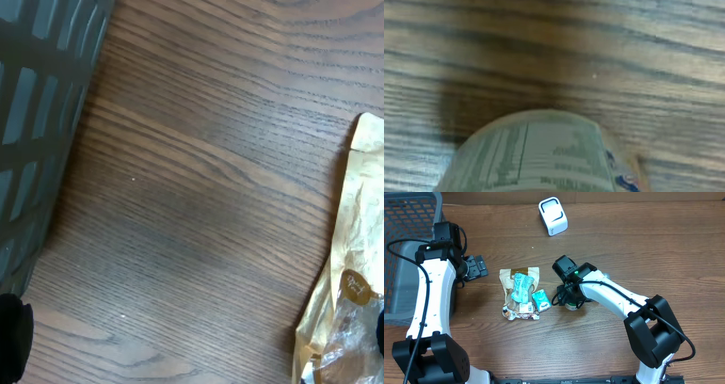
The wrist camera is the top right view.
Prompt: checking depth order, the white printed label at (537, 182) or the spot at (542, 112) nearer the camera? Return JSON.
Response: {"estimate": "white printed label at (537, 182)"}

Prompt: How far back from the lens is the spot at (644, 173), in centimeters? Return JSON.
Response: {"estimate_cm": 12.2}

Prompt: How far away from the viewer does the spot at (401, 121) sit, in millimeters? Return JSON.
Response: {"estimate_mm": 118}

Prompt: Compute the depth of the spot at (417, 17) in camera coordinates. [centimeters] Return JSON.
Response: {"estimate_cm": 10.8}

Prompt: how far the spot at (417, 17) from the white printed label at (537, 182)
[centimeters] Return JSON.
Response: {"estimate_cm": 6.3}

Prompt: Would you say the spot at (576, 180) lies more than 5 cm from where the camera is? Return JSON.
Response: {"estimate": true}

